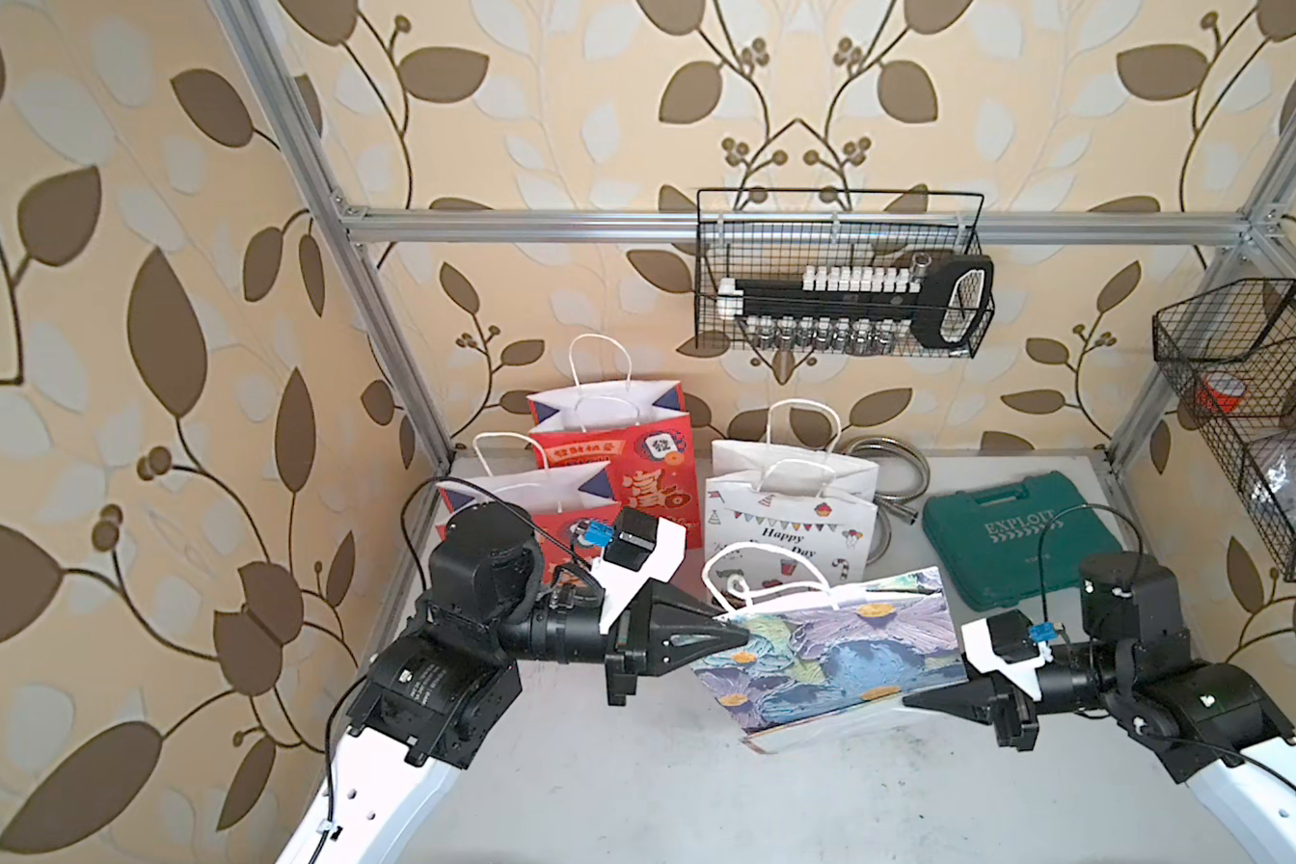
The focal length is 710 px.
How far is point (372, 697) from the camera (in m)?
0.45
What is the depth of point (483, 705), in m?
0.46
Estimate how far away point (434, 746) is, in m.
0.43
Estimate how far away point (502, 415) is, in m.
1.20
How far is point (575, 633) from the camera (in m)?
0.51
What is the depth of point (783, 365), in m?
1.13
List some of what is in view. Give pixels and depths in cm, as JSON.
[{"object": "black socket set holder", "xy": [850, 309], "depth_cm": 86.3}]
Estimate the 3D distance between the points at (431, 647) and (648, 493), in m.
0.54
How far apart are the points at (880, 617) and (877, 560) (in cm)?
58.9
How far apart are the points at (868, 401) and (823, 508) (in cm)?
40.7
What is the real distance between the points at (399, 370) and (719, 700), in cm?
80.5
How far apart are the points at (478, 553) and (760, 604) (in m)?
0.20
